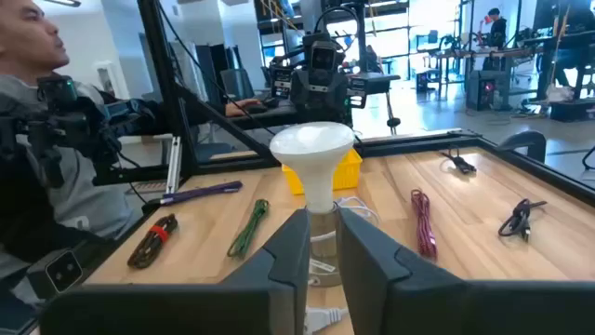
From the fingertips, how far forward (along the gripper axis) is the frosted white lamp dome near (310, 145)?
(A) 201 millimeters
(B) 339 millimeters
Answer:
(A) 201 millimeters
